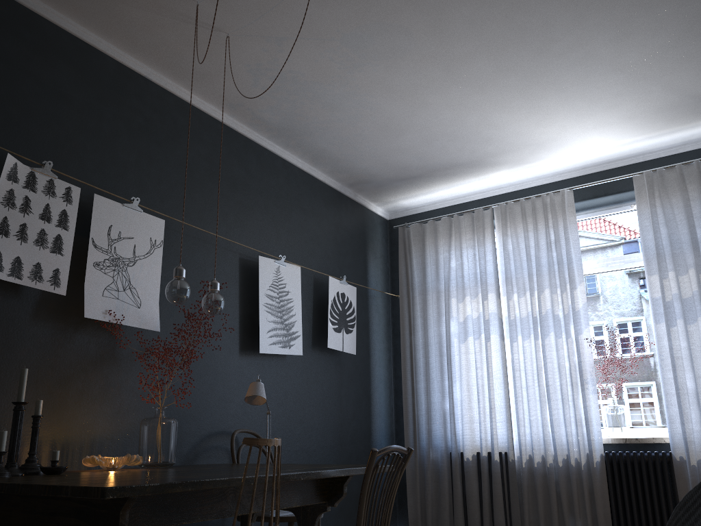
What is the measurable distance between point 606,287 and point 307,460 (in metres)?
2.76

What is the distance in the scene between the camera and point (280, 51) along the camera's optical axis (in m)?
3.49

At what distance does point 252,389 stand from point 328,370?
5.26 feet

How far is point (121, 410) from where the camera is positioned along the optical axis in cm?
313

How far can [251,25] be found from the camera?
3.27m

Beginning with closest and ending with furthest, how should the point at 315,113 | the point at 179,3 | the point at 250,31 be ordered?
1. the point at 179,3
2. the point at 250,31
3. the point at 315,113

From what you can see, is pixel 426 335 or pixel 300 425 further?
pixel 426 335

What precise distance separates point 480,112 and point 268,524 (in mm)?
2998

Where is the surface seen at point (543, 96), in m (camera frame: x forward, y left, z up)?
(3.99, -1.27, 1.15)

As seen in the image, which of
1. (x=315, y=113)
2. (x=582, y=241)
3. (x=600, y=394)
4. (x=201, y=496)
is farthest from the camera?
(x=582, y=241)

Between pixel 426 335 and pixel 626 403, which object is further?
pixel 426 335

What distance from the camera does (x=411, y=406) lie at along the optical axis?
17.2 ft

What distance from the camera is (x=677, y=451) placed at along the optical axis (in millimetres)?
4102

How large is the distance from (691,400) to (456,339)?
5.87 ft

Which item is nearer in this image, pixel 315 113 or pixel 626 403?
pixel 315 113

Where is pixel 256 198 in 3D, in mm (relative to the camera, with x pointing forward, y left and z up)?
(4331, 672, 526)

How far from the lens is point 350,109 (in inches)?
162

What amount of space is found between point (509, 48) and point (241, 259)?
2130 mm

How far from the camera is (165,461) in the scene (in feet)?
9.57

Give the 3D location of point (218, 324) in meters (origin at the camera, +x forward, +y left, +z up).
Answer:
(3.82, 0.83, -0.33)

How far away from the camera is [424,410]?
5.16 metres

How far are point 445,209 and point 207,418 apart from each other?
10.1 feet

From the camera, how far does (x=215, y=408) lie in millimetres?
3684
